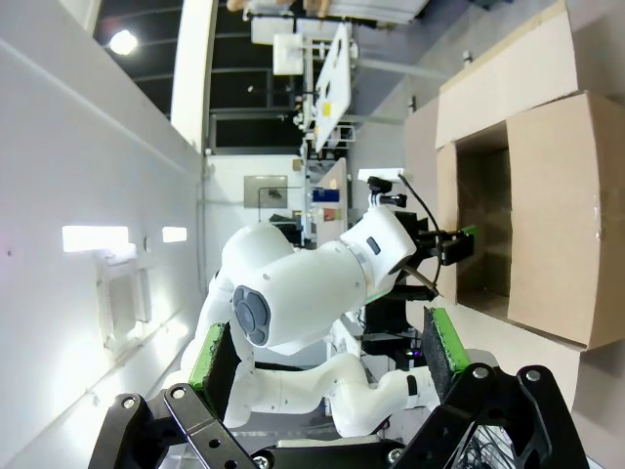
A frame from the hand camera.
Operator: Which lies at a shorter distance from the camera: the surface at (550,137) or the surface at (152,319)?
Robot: surface at (550,137)
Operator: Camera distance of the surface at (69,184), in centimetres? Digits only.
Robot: 181
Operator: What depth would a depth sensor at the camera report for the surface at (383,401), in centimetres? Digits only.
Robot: 80
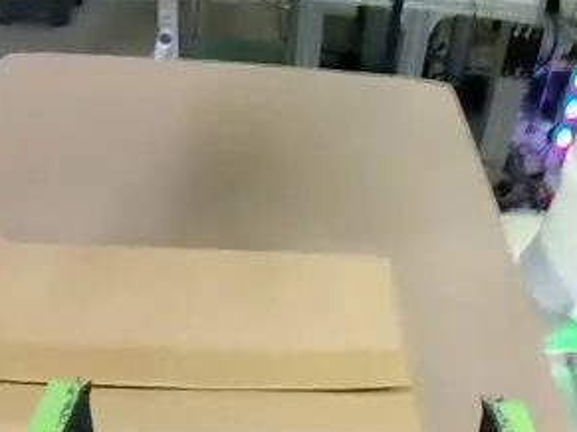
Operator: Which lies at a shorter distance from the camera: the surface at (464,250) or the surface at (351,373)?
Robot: surface at (351,373)
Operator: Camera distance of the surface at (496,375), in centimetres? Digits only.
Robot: 54
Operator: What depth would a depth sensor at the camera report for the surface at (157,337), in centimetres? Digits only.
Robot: 40
